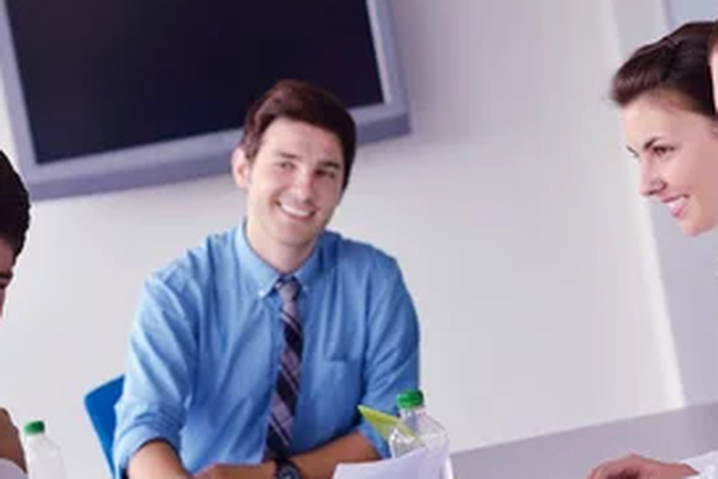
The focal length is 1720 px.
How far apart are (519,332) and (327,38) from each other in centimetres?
104

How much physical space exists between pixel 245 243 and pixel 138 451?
1.84ft

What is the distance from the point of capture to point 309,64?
4932 mm

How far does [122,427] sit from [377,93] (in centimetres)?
188

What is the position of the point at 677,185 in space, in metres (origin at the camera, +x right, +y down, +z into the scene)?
(0.51, -0.09, 2.74)

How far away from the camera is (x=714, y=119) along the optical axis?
8.90 ft

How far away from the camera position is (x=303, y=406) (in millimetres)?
3519

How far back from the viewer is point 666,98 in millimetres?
2726

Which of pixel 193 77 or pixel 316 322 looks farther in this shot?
pixel 193 77

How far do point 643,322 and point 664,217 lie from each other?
38 cm

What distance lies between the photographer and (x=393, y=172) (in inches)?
200

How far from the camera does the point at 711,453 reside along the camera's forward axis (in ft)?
8.08

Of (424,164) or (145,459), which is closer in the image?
(145,459)

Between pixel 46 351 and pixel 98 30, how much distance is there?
0.93 metres

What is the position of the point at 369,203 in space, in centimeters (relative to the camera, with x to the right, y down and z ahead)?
(3, -10, 506)

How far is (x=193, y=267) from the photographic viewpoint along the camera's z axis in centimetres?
353

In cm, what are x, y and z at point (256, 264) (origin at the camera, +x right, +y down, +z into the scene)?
(-21, 5, 352)

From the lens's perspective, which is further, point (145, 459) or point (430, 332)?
point (430, 332)

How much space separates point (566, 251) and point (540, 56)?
1.91 feet

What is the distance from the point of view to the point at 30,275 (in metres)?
5.01

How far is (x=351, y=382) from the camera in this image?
3545 millimetres
